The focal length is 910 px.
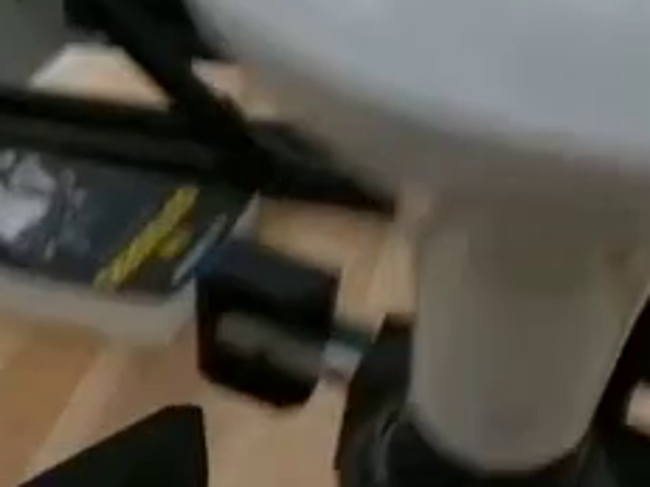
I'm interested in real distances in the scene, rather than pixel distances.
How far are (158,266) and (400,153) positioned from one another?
43.8cm

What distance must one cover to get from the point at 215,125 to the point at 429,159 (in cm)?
51.0

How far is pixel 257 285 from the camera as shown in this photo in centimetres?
26.0

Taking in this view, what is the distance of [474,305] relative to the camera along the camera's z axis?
129 mm

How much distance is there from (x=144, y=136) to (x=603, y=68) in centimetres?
57.9

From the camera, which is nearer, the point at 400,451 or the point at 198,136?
the point at 400,451

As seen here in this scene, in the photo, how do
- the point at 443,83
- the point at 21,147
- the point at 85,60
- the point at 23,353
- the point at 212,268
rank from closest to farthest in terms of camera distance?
the point at 443,83
the point at 212,268
the point at 23,353
the point at 21,147
the point at 85,60

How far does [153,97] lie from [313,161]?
0.157 m

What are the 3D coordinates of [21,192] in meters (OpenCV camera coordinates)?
(-0.187, -0.031, 0.582)

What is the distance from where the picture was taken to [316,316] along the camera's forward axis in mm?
265

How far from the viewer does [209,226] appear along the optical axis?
0.555 m

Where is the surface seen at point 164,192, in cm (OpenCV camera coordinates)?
(-10.0, -3.1, 58.8)

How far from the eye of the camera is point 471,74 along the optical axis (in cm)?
8.6

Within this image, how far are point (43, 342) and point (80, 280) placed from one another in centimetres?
3.8

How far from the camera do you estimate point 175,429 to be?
0.096m

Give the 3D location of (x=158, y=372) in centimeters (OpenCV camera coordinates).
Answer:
(-8.5, 6.8, 47.8)

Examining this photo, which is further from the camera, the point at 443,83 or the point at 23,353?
the point at 23,353

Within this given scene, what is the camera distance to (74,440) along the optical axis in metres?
0.440

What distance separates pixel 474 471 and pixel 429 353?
0.025 metres

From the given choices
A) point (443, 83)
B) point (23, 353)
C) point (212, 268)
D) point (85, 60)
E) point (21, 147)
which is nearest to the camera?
point (443, 83)

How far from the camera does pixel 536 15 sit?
0.087m

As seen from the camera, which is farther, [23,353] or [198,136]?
[198,136]

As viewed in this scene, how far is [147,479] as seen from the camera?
86 mm
